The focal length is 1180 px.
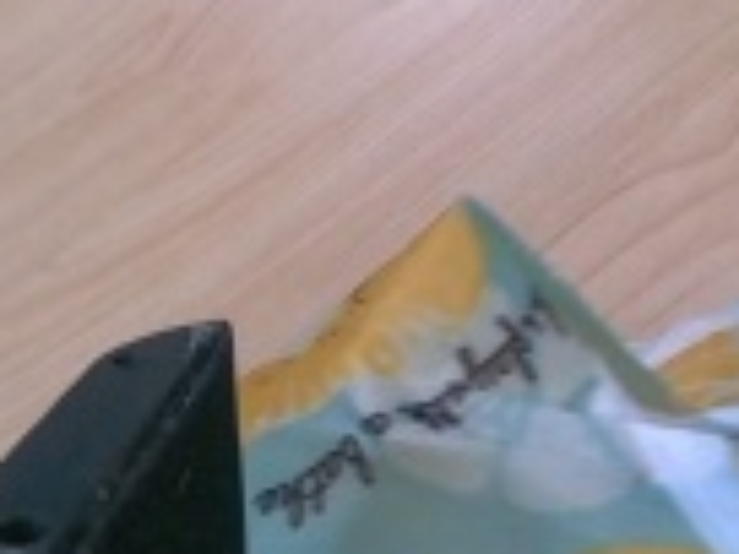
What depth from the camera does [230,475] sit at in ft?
0.32

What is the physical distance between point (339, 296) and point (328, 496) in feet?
0.62

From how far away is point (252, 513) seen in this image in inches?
4.08

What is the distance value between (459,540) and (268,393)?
29 millimetres

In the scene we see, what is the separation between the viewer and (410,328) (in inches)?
4.40

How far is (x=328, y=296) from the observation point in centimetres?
28.8

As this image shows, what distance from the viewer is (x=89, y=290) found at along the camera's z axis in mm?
311

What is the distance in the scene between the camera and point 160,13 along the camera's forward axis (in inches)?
14.36

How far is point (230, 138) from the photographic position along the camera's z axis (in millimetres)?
327

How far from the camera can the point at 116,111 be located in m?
0.35

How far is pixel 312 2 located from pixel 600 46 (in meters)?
0.09

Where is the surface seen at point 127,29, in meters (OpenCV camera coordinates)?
(-0.071, -0.073, 0.364)

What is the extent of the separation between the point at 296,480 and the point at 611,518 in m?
0.03

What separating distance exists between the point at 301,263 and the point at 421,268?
0.18 m

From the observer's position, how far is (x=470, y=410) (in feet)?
0.34

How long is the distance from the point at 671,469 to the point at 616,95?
215 millimetres

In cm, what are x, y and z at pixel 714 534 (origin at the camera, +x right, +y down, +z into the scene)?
(3.2, 2.4, 10.6)

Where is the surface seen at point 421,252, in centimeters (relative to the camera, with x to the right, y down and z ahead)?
(0.6, -0.2, 12.4)
